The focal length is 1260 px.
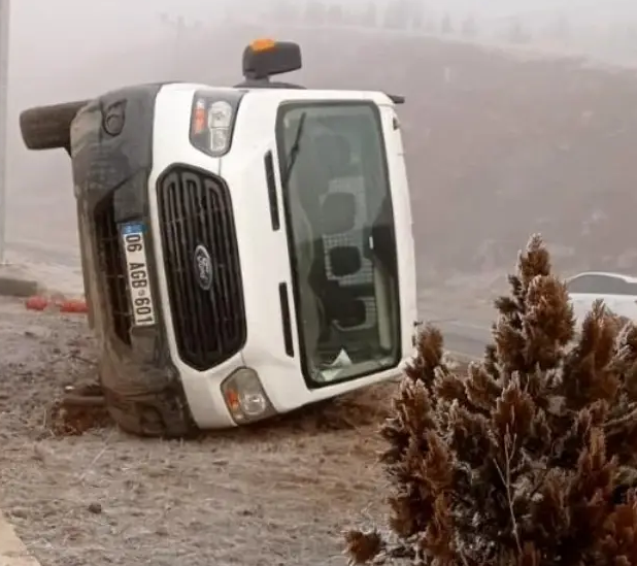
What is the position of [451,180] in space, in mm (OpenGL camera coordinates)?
(5154, 3952, -48884)

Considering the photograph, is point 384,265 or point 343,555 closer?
point 343,555

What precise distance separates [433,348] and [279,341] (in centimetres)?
301

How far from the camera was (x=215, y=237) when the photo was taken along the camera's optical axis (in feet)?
23.1

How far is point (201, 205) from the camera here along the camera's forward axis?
7.08 m

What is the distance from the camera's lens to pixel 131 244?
7215mm

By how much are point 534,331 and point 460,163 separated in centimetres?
4712

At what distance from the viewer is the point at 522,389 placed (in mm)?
3843

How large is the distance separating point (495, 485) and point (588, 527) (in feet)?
1.09

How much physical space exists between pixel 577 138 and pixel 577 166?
3836 millimetres

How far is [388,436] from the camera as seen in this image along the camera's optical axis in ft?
13.4

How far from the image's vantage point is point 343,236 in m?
7.44

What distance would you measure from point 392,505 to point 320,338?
3353mm

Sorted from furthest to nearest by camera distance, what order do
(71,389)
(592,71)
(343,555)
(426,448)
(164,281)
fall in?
1. (592,71)
2. (71,389)
3. (164,281)
4. (343,555)
5. (426,448)

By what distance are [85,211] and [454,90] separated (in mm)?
55708

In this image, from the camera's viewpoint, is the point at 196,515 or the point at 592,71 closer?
the point at 196,515

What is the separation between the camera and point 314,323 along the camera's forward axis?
24.0ft

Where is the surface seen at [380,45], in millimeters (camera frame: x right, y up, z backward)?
(3837, 14583, -77213)

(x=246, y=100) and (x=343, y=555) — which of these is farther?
(x=246, y=100)

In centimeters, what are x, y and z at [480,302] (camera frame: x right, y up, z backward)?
(408, -48, -3201)

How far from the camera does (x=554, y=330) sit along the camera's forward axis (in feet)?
12.6

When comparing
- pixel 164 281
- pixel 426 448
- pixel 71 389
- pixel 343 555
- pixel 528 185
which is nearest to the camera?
pixel 426 448

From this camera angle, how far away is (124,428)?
7.41m
